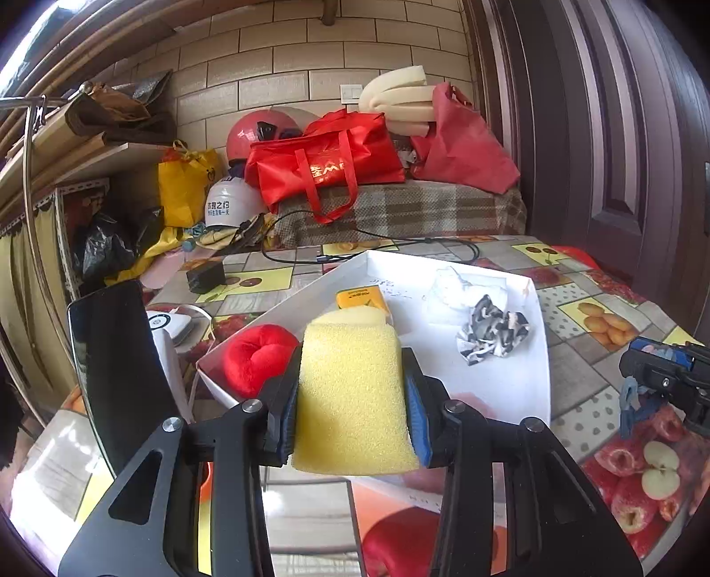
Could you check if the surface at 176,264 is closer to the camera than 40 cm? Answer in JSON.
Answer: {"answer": false}
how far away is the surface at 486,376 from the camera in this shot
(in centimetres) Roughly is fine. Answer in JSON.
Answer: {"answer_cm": 21}
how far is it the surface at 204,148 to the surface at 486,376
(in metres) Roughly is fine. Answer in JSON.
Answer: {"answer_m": 1.11}
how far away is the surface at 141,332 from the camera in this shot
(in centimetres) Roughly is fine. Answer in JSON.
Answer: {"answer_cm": 14}
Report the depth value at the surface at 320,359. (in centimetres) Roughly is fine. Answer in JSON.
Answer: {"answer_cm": 10}
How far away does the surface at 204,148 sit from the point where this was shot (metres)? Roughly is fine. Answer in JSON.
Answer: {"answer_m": 0.84}
